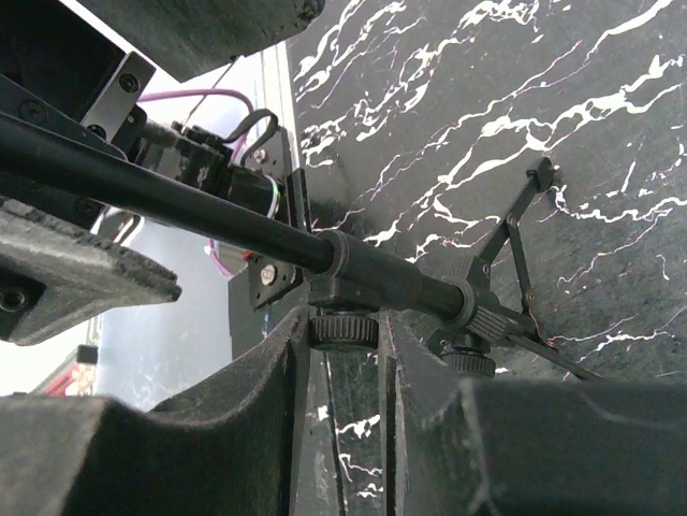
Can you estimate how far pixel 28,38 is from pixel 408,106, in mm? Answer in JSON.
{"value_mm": 284}
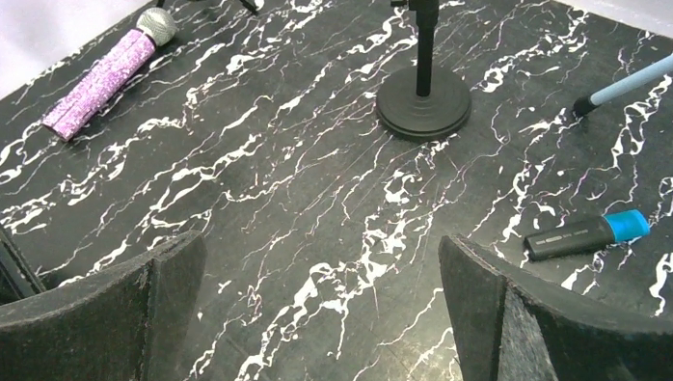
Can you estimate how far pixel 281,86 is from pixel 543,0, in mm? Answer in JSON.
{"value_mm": 383}
